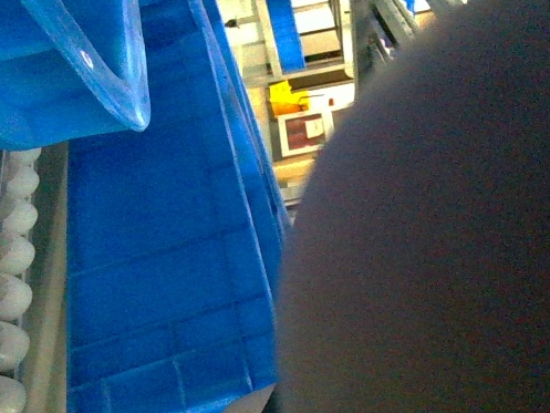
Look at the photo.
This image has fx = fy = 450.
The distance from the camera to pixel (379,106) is 6.2 cm.
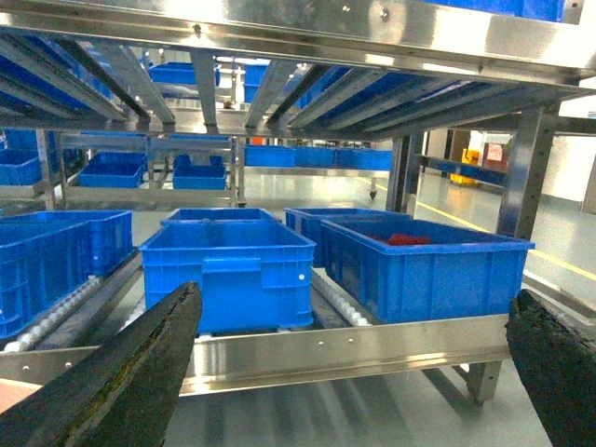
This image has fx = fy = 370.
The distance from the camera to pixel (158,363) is 7.8 cm.
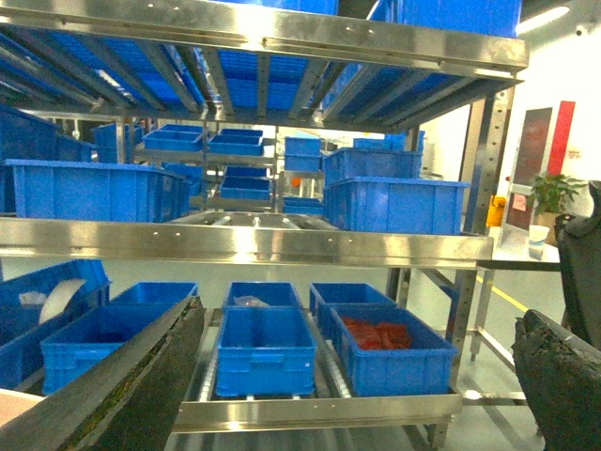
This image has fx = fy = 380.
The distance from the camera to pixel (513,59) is 93.4 cm.
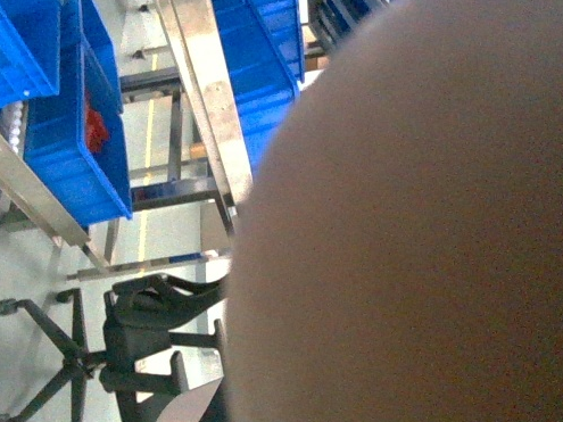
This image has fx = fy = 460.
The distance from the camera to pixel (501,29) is 6.3 cm.
